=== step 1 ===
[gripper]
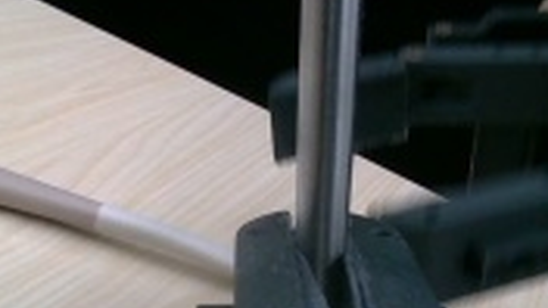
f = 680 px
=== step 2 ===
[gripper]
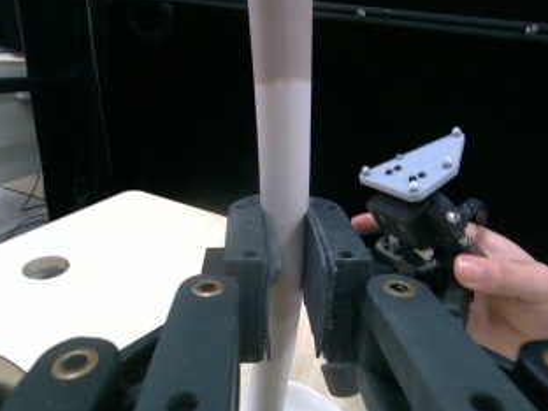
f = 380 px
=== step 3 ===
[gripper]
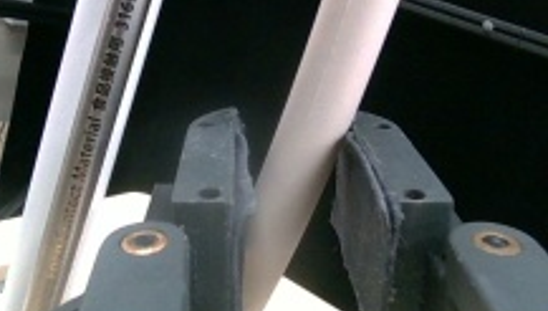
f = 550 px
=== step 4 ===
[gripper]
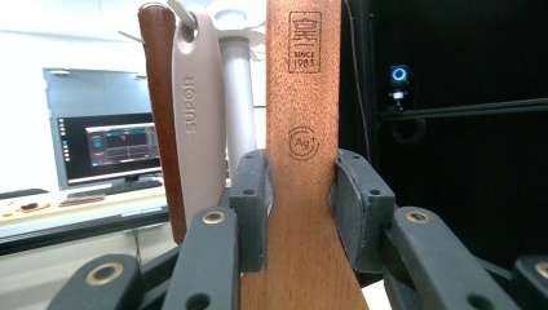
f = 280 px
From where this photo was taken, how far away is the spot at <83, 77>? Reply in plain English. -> Somewhere near 359.5 cm.
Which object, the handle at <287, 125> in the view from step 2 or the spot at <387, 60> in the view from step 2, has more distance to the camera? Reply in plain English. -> The spot at <387, 60> in the view from step 2, by depth.
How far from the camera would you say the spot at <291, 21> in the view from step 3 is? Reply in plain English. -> Roughly 129.9 cm from the viewpoint.
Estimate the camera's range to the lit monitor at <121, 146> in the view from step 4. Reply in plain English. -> 154.4 cm or so.
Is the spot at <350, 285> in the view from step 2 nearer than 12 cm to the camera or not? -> yes
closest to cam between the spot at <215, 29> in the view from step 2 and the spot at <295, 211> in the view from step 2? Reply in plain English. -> The spot at <295, 211> in the view from step 2 is in front.
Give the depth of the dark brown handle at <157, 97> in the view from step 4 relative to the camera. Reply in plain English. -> It's 13.2 cm away.
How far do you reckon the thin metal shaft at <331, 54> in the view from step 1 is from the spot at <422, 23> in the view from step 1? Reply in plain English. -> My estimate is 109.9 cm.
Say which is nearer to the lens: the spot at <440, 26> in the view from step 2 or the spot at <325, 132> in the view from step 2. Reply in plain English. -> That's the spot at <440, 26> in the view from step 2.
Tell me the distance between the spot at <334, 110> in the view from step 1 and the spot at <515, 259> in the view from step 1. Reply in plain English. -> Roughly 6.4 cm in a straight line.
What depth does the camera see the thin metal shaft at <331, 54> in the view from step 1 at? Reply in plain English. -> 8.9 cm.
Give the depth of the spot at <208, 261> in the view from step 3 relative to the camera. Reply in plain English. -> Close to 7.8 cm.
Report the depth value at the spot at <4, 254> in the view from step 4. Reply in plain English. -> It's 81.0 cm away.
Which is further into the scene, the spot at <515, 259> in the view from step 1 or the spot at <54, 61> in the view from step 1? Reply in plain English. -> the spot at <54, 61> in the view from step 1
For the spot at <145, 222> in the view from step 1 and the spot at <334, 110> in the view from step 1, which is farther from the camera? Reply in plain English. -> The spot at <145, 222> in the view from step 1 is farther.
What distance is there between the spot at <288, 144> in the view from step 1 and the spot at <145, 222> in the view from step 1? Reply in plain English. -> Straight line: 15.3 cm.
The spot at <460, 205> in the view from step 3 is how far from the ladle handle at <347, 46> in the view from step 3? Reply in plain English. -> They're about 116.4 cm apart.
